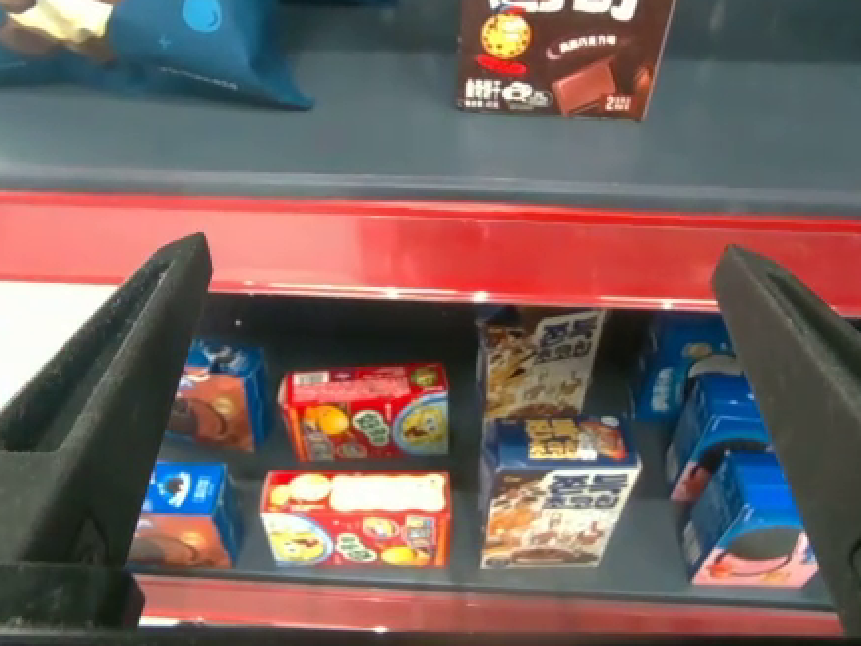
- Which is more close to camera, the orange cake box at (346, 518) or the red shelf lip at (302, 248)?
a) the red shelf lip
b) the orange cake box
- a)
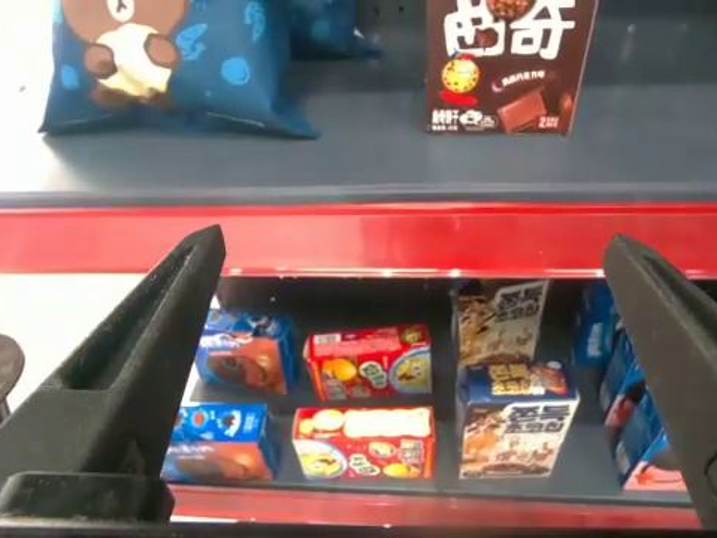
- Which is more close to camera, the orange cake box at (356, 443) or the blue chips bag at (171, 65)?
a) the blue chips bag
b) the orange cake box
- a)
